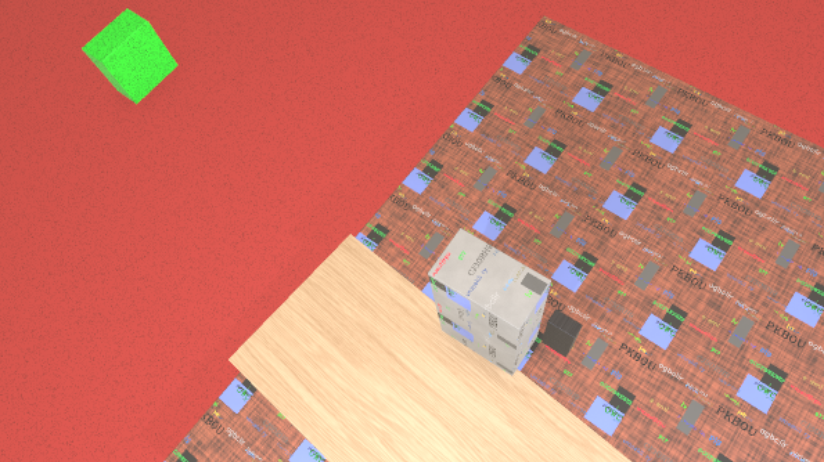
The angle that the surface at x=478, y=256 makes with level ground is 0 deg.
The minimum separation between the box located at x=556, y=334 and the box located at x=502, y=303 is 10 mm.
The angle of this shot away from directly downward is 26 deg.
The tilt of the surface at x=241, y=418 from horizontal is 0 deg.
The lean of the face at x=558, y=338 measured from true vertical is 0 deg.
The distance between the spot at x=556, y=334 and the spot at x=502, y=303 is 193 mm.
